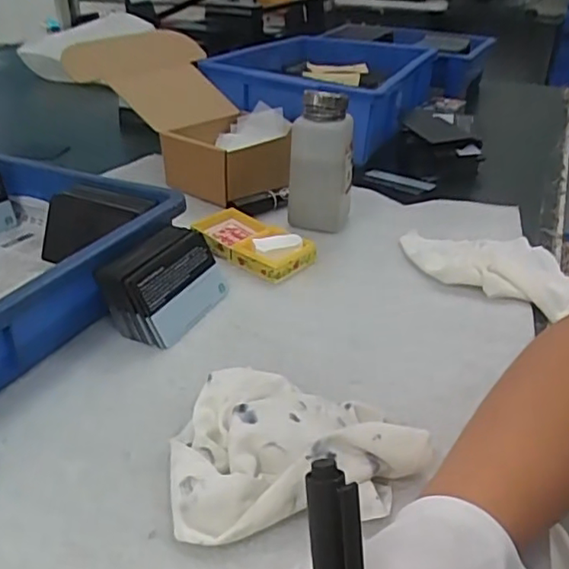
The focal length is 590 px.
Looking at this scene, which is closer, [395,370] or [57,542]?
[57,542]

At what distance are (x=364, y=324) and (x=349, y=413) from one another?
0.379 ft

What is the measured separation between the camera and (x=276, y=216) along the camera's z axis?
1.996ft

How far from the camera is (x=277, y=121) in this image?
2.189ft

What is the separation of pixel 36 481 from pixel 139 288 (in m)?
0.136

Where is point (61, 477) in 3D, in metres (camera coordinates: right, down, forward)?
(-0.120, 0.104, 0.317)

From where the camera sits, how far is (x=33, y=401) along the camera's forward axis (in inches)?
14.19

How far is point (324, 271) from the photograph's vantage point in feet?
1.655

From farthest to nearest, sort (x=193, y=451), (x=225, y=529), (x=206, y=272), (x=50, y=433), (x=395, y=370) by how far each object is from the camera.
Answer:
1. (x=206, y=272)
2. (x=395, y=370)
3. (x=50, y=433)
4. (x=193, y=451)
5. (x=225, y=529)

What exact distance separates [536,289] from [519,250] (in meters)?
0.092

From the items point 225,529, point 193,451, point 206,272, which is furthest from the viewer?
point 206,272

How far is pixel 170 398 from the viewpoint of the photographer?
14.50 inches

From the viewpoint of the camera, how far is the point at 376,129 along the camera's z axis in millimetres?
808

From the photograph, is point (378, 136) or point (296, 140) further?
point (378, 136)

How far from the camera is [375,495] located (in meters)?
0.293

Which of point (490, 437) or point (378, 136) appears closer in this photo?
point (490, 437)

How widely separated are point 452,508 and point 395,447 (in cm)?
7.2

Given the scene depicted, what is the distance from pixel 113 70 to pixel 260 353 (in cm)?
47.0

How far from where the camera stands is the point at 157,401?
36.7cm

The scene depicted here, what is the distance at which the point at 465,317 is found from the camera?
44.9 centimetres

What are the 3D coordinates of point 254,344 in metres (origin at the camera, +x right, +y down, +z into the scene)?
(-0.021, 0.043, 0.417)

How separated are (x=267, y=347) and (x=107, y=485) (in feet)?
0.476

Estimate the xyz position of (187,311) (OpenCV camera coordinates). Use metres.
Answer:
(-0.070, 0.019, 0.430)
